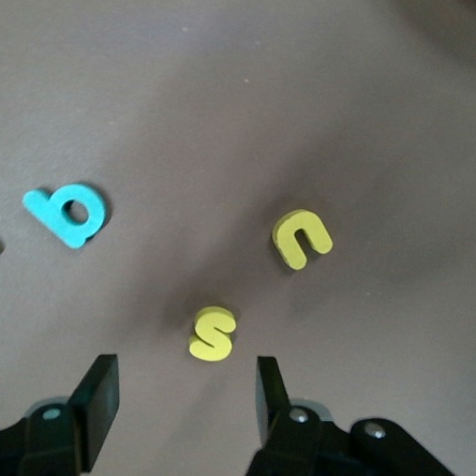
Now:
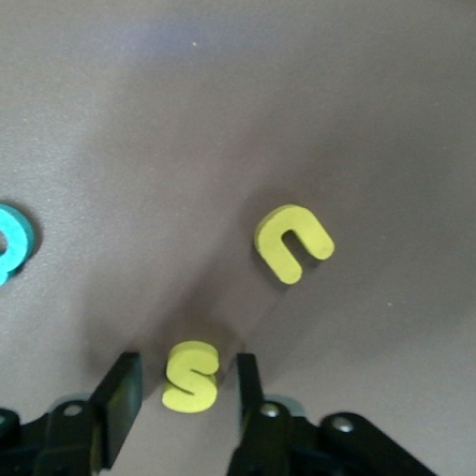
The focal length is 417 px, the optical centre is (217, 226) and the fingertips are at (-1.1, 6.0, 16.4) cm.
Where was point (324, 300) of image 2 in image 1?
[319, 285]
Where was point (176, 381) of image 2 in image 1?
[202, 335]
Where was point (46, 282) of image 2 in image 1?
[109, 248]
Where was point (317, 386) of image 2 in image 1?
[308, 353]
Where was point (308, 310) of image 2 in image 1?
[307, 291]
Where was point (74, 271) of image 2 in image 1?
[132, 242]
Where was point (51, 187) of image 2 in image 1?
[120, 172]
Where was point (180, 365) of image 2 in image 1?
[206, 323]
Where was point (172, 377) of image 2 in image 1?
[198, 332]
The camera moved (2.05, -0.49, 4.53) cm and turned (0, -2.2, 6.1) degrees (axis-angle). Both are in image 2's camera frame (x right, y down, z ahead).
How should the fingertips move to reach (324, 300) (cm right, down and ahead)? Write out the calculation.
In image 1: (319, 285)
Lens distortion: small
With the camera's turn undone = (319, 285) rotated by (0, 2.2, -6.1) degrees = (342, 273)
Shift in y = 273 - 300 = -27 px
Pixels from centre = 273 - 226 = 47 px
Depth = (focal length · move down - pixels from centre · move ahead) / shift = (417 · (-0.49) - 47 · 4.53) / (-27) = (-204.33 - 212.91) / (-27) = -417.24 / (-27) = 15.5 cm
Right of the camera = (x - centre x) · depth / focal length = (324 - 217) · 15.5 / 417 = 4.0 cm
Down from the camera = (y - centre y) · depth / focal length = (300 - 226) · 15.5 / 417 = 2.8 cm
Offset = (right, down, depth) - fingertips = (4.0, 2.8, 15.5) - (-1.1, 6.0, 16.4) = (5.1, -3.2, -0.9) cm
Would the fingertips close on that exact spot? no
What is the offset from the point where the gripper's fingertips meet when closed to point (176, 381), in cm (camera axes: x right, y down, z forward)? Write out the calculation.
In image 1: (202, 335)
Lens distortion: small
With the camera's turn undone = (202, 335) rotated by (0, 2.2, -6.1) degrees = (230, 335)
Shift in x = 230 - 176 = 54 px
Pixels from centre = 230 - 217 = 13 px
Depth = (focal length · move right - pixels from centre · move ahead) / shift = (417 · 2.05 - 13 · 4.53) / 54 = (854.85 - 58.89) / 54 = 795.96 / 54 = 14.7 cm
Right of the camera = (x - centre x) · depth / focal length = (176 - 217) · 14.7 / 417 = -1.4 cm
Down from the camera = (y - centre y) · depth / focal length = (381 - 226) · 14.7 / 417 = 5.5 cm
Offset = (right, down, depth) - fingertips = (-1.4, 5.5, 14.7) - (-1.1, 6.0, 16.4) = (-0.3, -0.5, -1.7) cm
Would the fingertips close on that exact spot? yes
